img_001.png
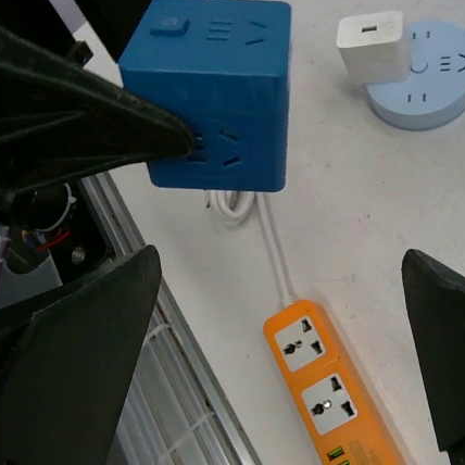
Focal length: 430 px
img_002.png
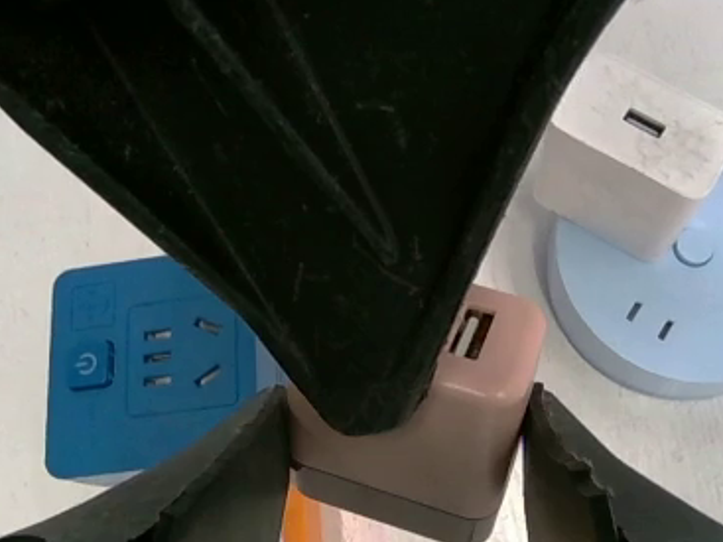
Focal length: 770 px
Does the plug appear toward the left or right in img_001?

right

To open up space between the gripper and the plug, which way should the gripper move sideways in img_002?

left

